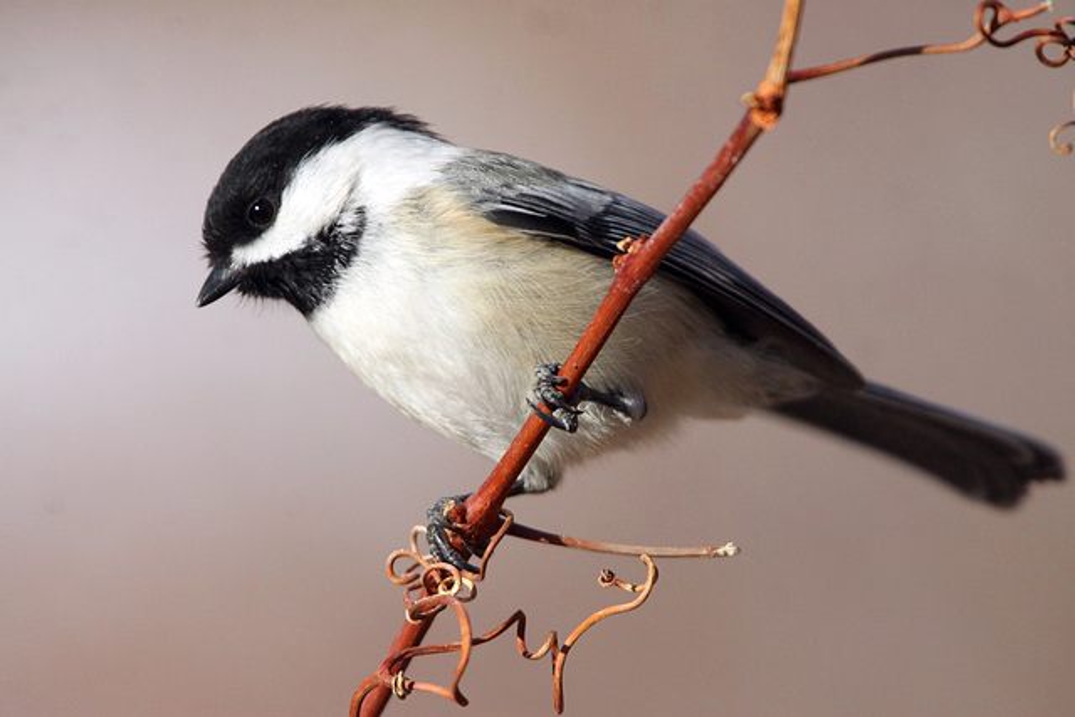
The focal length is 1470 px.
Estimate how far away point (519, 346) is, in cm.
20.3
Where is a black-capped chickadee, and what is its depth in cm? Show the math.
Pixel: (528, 296)
Endpoints: (212, 195), (1059, 477)
Span in pixels = √((1059 − 212)² + (477 − 195)²) = 893 px
Physical span ≈ 12.7 cm
Distance from the camera = focal length × physical span ÷ span in pixels = 1470 × 12.7 ÷ 893 = 20.9 cm
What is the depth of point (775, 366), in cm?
24.6
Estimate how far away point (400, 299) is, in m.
0.199
